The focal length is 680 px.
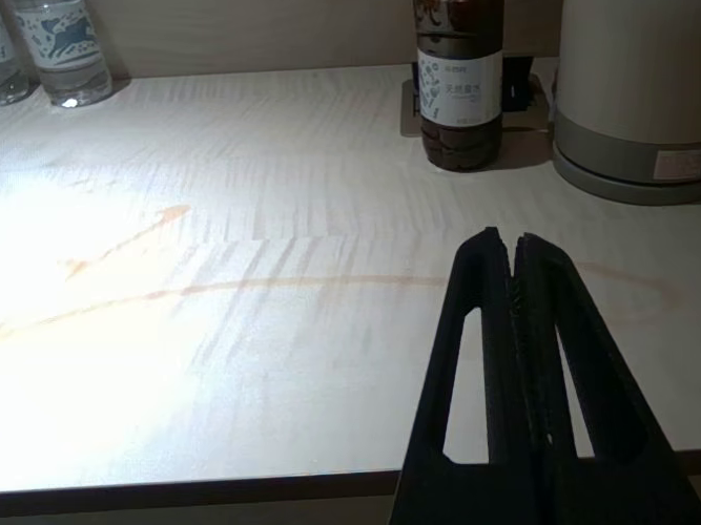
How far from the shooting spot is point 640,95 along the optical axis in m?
0.431

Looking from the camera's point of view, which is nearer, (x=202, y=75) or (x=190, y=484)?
(x=190, y=484)

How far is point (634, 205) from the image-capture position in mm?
474

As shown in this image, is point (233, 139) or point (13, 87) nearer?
point (233, 139)

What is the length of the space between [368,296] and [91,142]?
35.6 centimetres

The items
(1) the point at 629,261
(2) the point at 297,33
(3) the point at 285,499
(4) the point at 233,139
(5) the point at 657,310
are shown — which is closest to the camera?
(3) the point at 285,499

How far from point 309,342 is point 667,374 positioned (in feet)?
0.669

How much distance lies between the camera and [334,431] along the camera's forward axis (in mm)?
351

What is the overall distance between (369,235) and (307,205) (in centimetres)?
6.6

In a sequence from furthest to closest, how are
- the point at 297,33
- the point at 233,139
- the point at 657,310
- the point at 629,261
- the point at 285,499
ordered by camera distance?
the point at 297,33
the point at 233,139
the point at 629,261
the point at 657,310
the point at 285,499

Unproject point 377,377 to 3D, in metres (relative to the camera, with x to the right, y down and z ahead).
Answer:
(0.016, 0.063, 0.376)

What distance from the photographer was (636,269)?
0.419 meters

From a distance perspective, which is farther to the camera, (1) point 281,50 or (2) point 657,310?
(1) point 281,50

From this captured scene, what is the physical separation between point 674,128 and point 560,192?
0.097m

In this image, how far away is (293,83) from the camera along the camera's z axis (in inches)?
28.64

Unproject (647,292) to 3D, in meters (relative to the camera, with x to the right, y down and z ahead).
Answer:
(0.185, 0.018, 0.401)

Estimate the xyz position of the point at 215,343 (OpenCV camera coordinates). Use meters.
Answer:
(-0.077, 0.048, 0.416)

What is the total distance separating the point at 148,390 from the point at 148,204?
0.673ft

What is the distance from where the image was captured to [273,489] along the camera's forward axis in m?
0.337

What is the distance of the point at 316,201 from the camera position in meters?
0.532

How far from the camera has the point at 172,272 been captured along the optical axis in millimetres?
479

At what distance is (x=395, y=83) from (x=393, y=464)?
0.467 m

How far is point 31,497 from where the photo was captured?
35.1 cm
